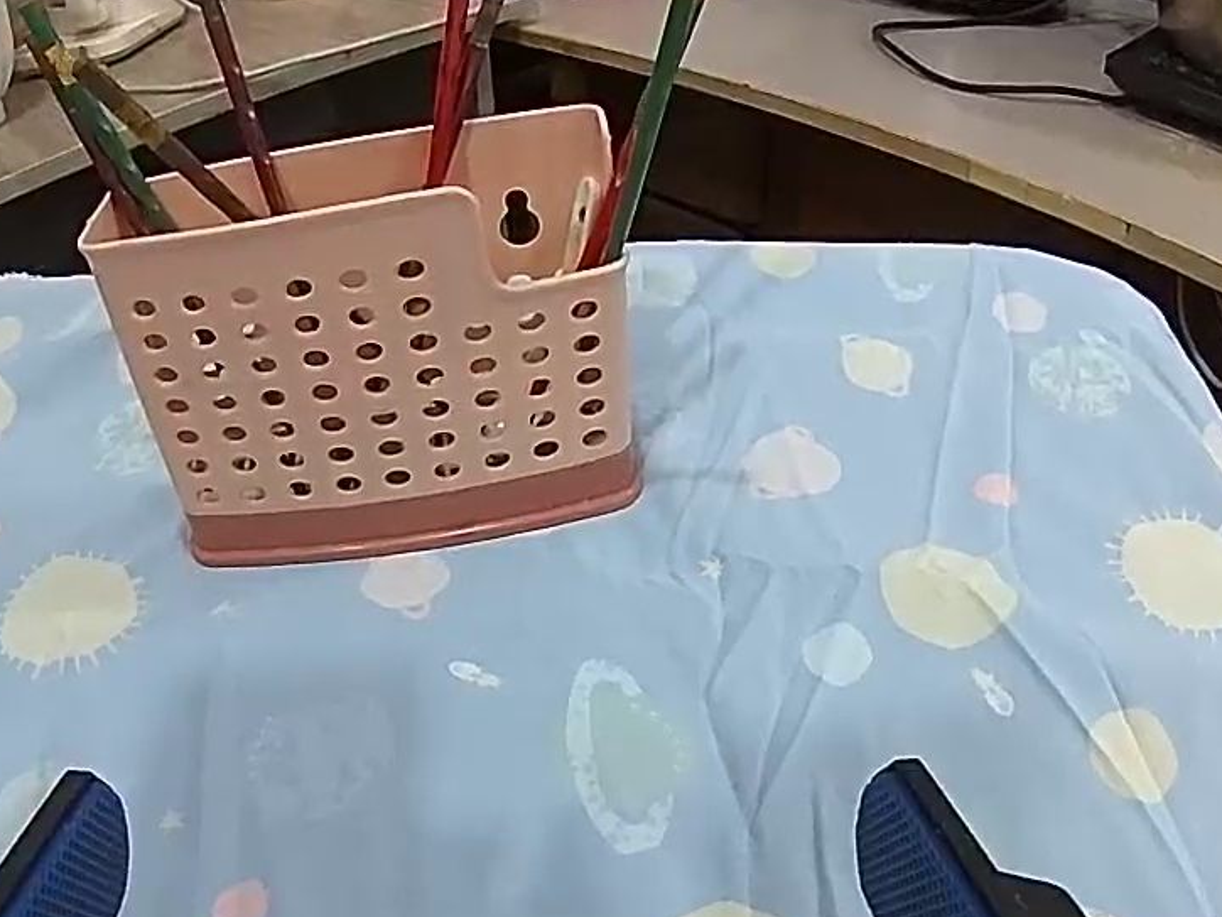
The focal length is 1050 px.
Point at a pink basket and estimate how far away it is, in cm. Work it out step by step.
Pixel: (380, 368)
Edges: (134, 381), (625, 306)
Span in the image = √((625 - 134)² + (381 - 306)²) = 497 px
Real span ≈ 17.8 cm
Depth = focal length · real span / span in the image = 1050 · 17.8 / 497 = 37.6 cm
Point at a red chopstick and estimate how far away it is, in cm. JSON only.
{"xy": [454, 32], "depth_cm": 33.4}
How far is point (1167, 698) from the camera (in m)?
0.297
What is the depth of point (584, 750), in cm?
32.9
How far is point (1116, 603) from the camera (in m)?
0.335
